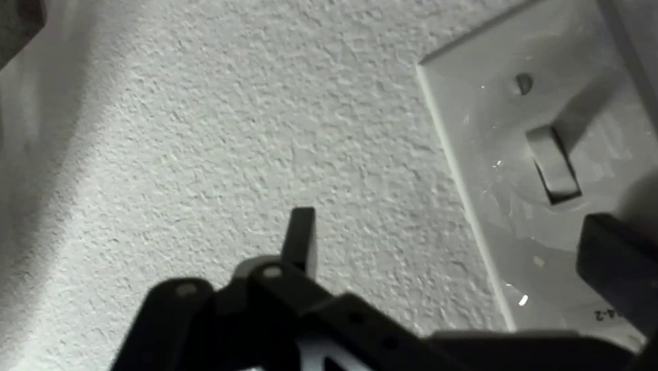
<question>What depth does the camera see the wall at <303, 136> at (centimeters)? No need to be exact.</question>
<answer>23 cm</answer>
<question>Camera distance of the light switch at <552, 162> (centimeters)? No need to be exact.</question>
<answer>16 cm</answer>
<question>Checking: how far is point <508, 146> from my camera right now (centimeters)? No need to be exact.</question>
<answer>17 cm</answer>
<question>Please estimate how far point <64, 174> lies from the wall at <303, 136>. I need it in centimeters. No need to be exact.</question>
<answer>21 cm</answer>
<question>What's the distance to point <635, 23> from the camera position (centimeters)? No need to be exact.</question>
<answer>15 cm</answer>
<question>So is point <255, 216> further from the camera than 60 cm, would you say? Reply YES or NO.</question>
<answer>NO</answer>
